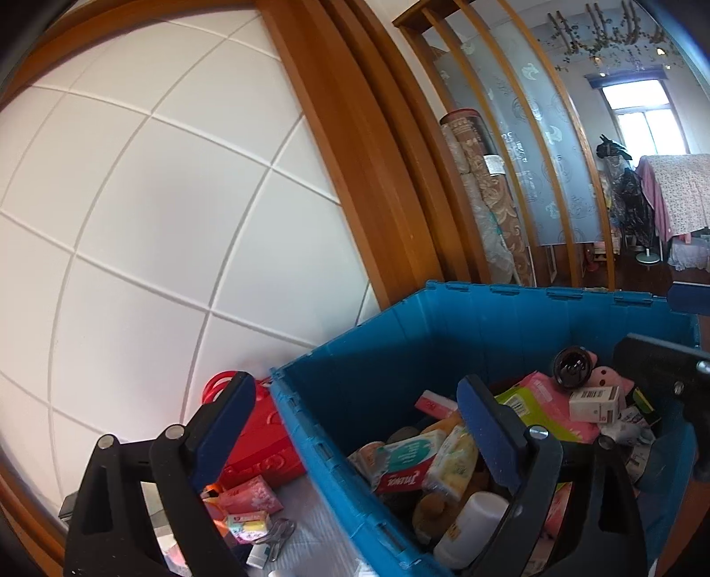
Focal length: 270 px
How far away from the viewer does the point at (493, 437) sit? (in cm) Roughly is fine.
8
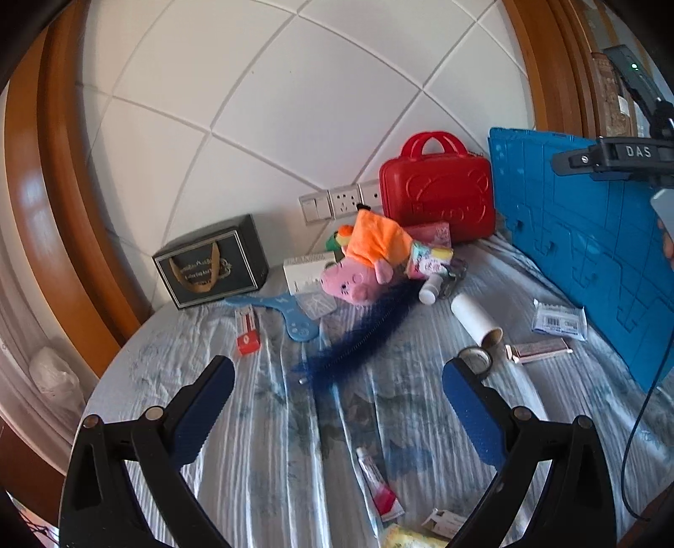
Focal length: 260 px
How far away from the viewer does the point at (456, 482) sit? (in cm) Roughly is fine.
19
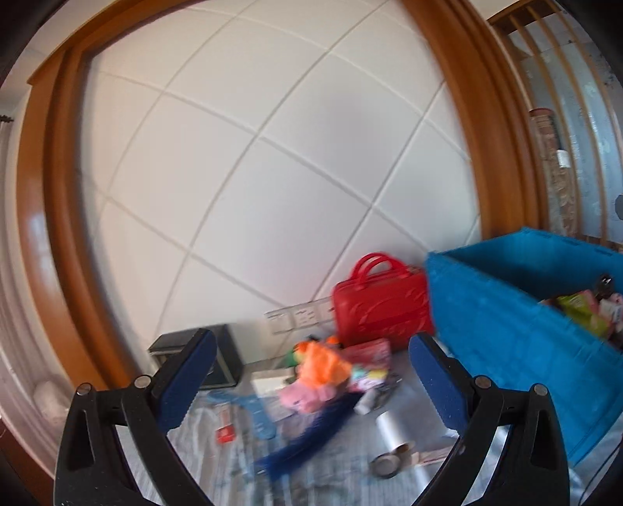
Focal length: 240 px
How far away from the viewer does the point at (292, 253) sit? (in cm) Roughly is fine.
72
